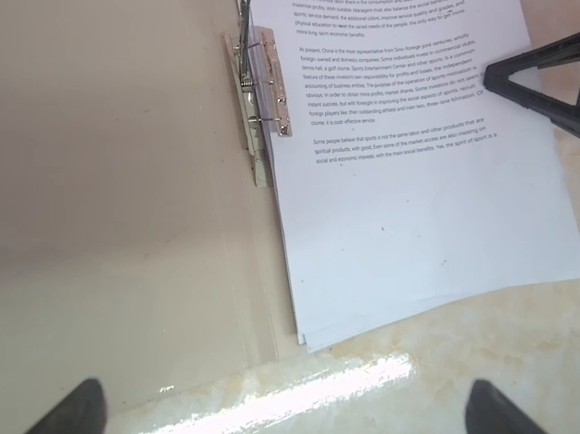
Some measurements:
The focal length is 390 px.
If someone behind the camera can't find the metal spine clip, should I say check to the right or left of the files?
Answer: left
To narrow the gap between the metal spine clip and the files by nudging only the files, which side of the files do you touch, right or left, in the camera's view?
Answer: right
Using screen coordinates where y increases downward, is the dy needed to move a cursor from the files to the metal spine clip negative or positive?
Answer: negative
